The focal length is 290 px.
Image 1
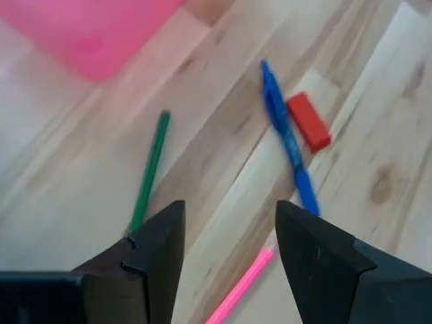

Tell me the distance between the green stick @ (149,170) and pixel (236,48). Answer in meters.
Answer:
About 0.131 metres.
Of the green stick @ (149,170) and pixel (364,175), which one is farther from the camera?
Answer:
My answer is pixel (364,175).
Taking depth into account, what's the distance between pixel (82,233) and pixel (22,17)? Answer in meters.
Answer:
The distance is about 0.166 metres.
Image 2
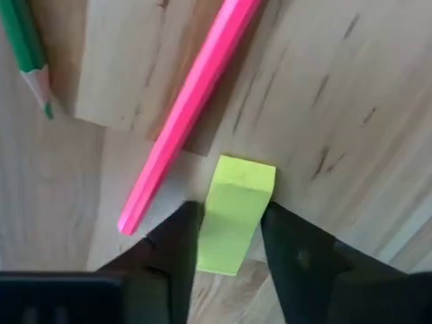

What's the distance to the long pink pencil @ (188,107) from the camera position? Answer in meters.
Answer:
Depth: 0.077 metres.
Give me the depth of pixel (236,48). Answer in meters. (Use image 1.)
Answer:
The depth is 0.252 metres.
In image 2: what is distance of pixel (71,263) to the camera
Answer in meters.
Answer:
Pixel (71,263) sits about 0.113 metres away.
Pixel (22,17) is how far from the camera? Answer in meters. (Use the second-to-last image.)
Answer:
Close to 0.212 metres.
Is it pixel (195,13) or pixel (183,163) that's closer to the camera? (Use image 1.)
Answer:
Pixel (183,163) is closest.
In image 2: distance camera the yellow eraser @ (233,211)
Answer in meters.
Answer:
Depth: 0.092 metres.
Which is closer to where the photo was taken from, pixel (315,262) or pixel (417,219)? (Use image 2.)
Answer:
Pixel (315,262) is closer to the camera.
